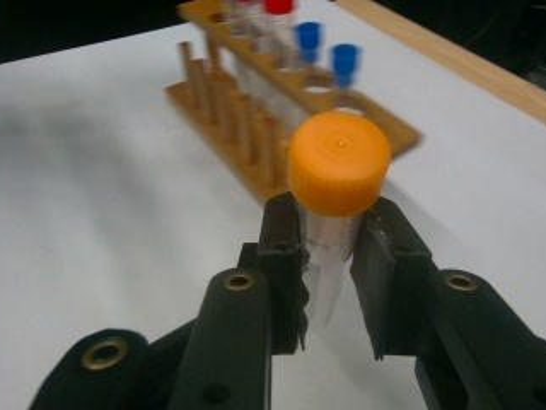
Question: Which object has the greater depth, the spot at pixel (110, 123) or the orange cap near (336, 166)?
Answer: The spot at pixel (110, 123).

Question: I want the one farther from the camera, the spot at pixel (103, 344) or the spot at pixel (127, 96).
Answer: The spot at pixel (127, 96).

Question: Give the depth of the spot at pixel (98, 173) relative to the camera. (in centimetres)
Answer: 31cm.

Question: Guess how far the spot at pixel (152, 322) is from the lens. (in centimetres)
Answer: 23cm.

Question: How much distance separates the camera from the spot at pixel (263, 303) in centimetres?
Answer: 6cm.

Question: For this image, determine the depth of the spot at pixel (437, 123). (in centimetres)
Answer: 35cm.

